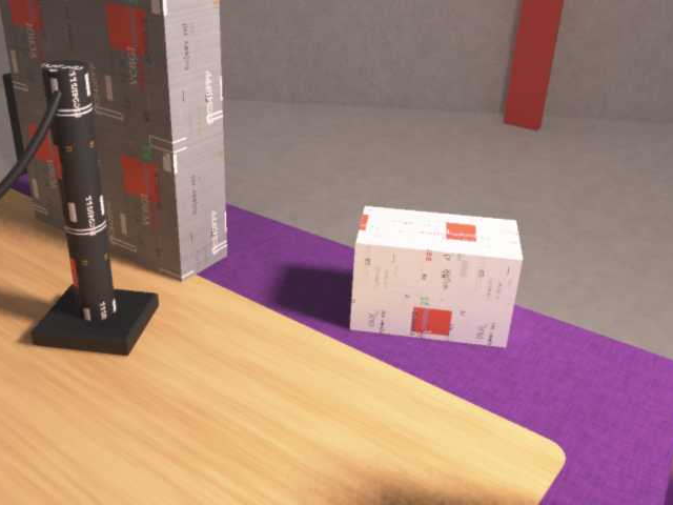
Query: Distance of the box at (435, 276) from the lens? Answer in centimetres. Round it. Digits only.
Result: 54
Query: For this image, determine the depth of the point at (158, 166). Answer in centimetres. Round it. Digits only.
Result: 58
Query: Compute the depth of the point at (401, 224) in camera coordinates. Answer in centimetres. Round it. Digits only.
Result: 56
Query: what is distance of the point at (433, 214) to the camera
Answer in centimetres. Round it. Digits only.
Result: 58
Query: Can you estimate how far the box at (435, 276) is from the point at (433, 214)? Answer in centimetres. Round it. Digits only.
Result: 6
